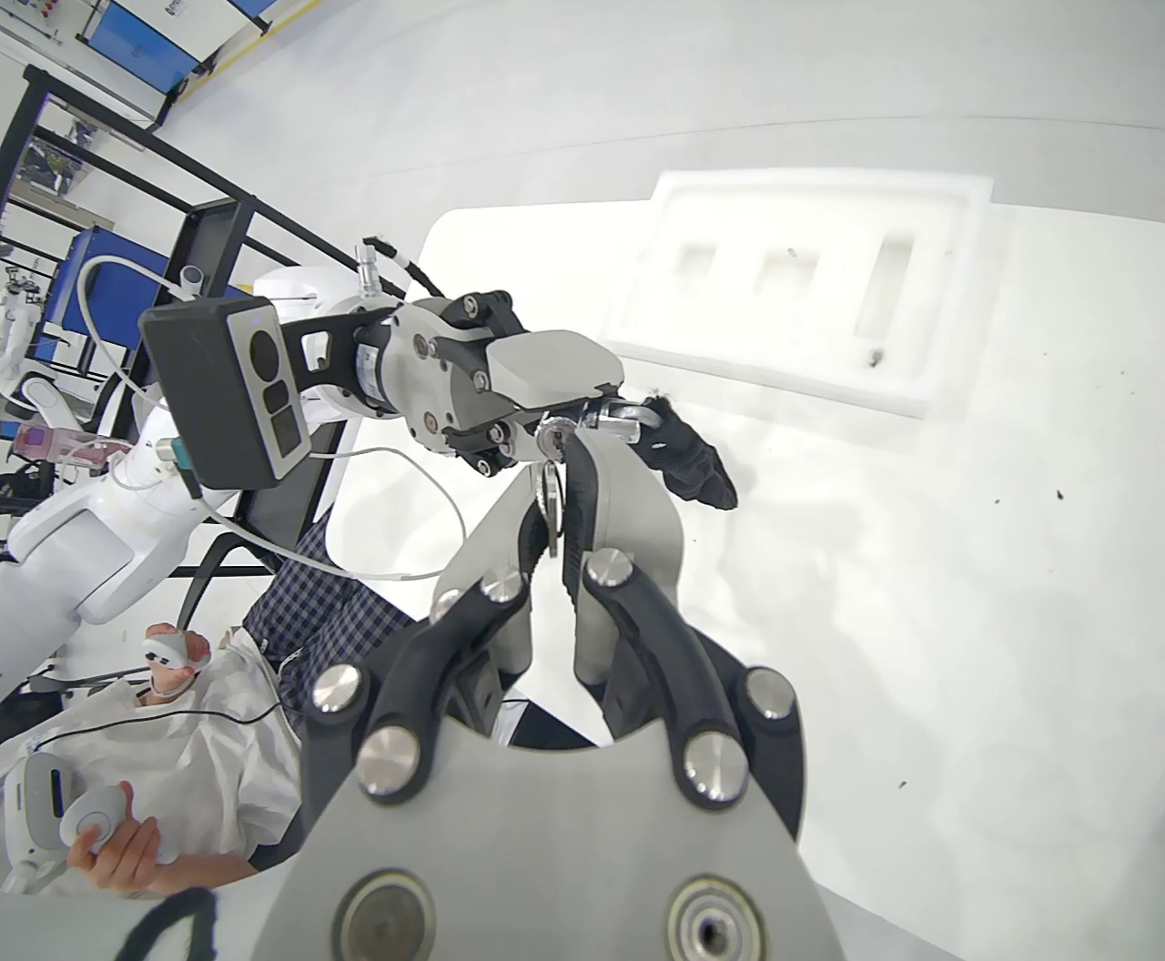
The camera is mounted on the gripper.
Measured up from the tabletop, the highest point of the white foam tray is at 4 cm.
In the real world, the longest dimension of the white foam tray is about 30 cm.
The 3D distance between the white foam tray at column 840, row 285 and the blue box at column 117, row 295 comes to 215 cm.
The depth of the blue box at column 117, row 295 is 144 cm.
